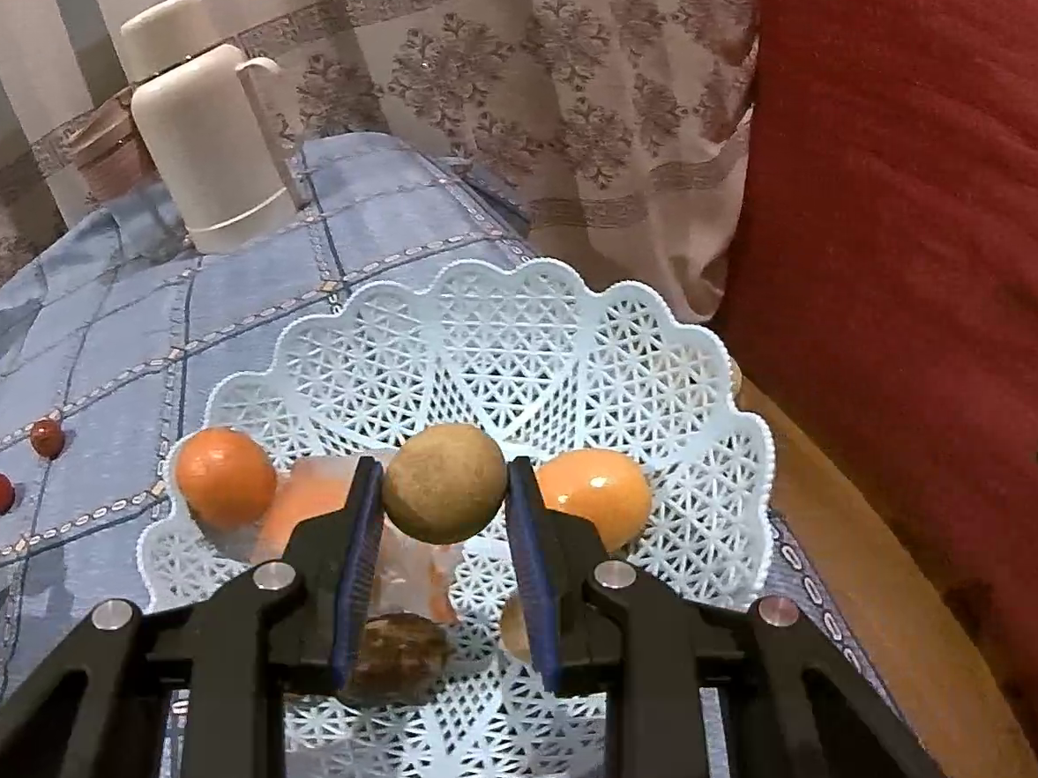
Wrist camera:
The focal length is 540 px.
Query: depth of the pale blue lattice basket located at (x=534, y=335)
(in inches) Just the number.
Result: 9.2
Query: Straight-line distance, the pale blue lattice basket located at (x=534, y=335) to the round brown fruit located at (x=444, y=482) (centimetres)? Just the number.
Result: 13.5
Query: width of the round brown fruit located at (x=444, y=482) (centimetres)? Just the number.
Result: 2.7
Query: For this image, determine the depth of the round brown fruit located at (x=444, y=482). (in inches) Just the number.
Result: 4.3
